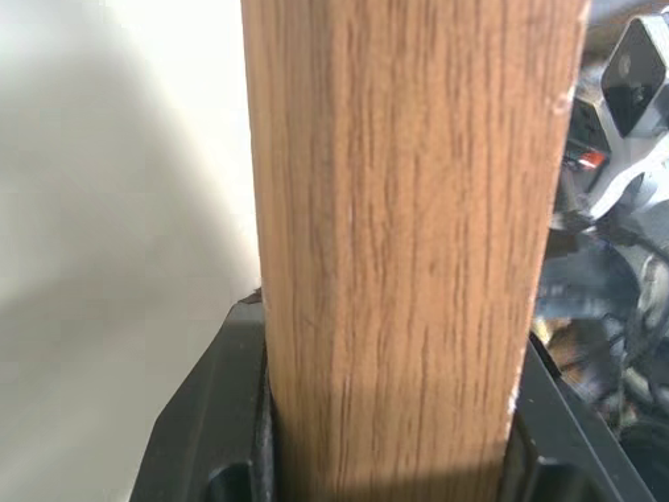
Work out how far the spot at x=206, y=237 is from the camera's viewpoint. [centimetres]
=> 19.2
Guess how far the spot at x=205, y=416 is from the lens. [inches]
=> 2.4
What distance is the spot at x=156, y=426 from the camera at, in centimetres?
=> 6.0
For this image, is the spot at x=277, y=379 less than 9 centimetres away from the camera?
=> yep
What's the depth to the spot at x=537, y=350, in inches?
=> 3.0
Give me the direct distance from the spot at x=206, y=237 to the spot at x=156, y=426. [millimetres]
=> 137
